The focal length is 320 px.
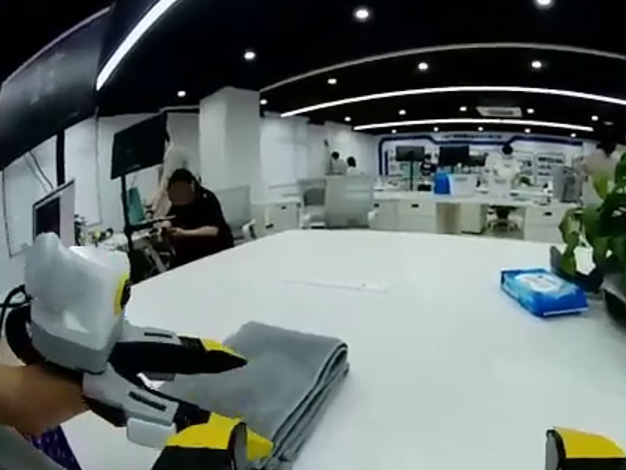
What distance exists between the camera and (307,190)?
3019 millimetres

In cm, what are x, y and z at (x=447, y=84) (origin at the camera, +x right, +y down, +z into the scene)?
(201.6, -256.9, 442.6)

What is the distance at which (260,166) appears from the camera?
4.680 meters

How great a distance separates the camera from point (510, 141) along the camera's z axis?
4.781 metres

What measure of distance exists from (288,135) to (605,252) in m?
6.152

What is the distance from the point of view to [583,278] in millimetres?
421

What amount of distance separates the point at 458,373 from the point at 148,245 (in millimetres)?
2305

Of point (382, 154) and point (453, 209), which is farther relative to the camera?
point (382, 154)

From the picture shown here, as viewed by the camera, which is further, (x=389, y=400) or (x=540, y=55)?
(x=540, y=55)

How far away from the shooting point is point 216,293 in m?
0.704

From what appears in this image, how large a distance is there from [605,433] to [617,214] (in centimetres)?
35.0

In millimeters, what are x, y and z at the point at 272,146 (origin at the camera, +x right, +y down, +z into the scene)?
(-831, -1669, 5833)

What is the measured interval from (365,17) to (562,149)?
4.248m

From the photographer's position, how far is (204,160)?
4.260 meters

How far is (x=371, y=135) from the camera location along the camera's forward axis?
5.878 metres

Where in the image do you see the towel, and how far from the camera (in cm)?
(291, 375), 29.2 cm

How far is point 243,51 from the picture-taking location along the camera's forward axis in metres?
3.376

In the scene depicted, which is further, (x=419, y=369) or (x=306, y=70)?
(x=306, y=70)
